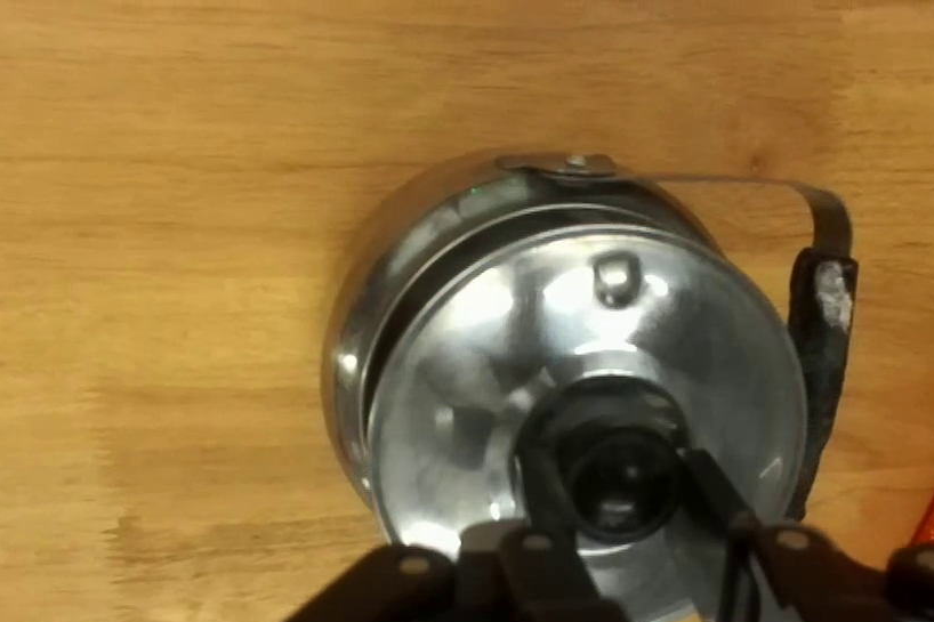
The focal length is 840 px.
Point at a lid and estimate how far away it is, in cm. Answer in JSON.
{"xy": [596, 300], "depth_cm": 16.6}
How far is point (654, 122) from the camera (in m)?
0.250
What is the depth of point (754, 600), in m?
0.131
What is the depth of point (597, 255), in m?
0.164
